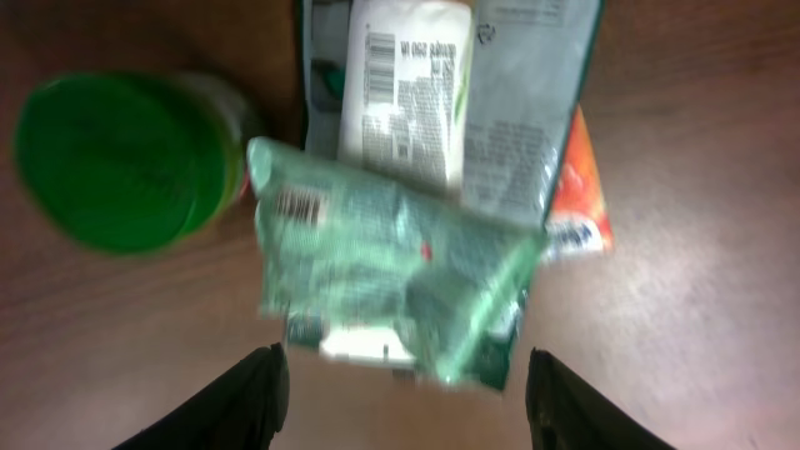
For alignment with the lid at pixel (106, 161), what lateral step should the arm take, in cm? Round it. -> Left 10 cm.
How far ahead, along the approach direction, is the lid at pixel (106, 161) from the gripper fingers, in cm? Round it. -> Approx. 7 cm.
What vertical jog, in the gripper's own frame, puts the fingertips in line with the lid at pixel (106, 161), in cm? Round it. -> Up 3 cm.
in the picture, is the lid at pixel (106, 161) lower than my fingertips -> No.
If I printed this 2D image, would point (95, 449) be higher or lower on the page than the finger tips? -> Lower.
